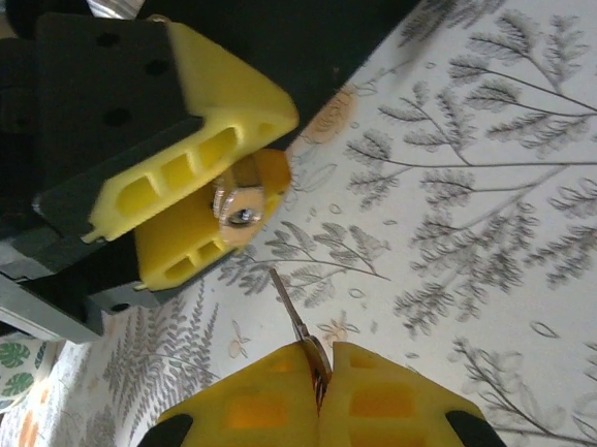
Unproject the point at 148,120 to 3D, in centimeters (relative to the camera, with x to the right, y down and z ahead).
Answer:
(-3.3, -2.3, 8.9)

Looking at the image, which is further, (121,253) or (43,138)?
(121,253)

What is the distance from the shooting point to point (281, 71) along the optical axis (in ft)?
0.56

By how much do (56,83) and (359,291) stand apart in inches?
4.18

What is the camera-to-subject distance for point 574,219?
0.10 m

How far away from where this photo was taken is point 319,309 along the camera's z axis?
153 millimetres

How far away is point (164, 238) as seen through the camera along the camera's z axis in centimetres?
13.0

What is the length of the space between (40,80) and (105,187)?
0.105 ft

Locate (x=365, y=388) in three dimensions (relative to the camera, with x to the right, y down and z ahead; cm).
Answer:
(1.2, 2.9, 7.2)

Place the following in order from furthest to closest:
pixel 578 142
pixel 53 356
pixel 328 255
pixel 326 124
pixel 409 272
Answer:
1. pixel 53 356
2. pixel 326 124
3. pixel 328 255
4. pixel 409 272
5. pixel 578 142

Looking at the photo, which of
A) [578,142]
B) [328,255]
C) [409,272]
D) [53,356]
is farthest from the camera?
[53,356]

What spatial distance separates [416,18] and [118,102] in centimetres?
12.4

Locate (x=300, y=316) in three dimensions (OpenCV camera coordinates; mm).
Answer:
(1, 37, 160)

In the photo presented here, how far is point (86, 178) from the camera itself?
0.08 metres

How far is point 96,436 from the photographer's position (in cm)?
28.2

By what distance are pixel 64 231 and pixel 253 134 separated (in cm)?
5.1

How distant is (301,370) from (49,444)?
38.8 centimetres

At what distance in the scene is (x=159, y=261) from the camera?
127 millimetres

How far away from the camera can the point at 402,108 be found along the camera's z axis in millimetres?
150

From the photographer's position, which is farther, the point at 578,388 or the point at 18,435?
the point at 18,435

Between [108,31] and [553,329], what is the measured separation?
0.432ft

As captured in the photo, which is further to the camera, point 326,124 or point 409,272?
point 326,124

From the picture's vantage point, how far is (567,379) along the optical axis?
87mm
